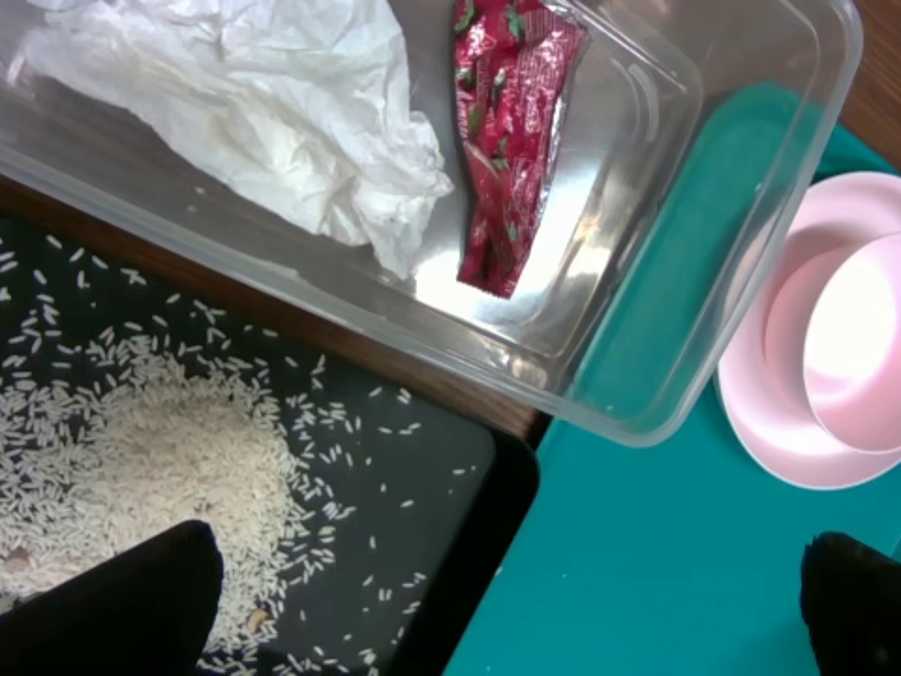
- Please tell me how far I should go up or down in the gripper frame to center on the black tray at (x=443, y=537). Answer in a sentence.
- The up/down move of the end effector in its own frame that lines it up with the black tray at (x=443, y=537) is 164 mm down.
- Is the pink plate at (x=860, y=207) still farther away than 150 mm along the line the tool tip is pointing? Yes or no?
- Yes
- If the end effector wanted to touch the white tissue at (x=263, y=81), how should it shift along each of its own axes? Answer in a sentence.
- Move 97 mm to the left, 59 mm up and 182 mm forward.
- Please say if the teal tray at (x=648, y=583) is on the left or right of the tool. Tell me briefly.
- Right, no doubt.
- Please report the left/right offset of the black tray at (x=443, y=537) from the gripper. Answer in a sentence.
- It's 38 mm to the left.
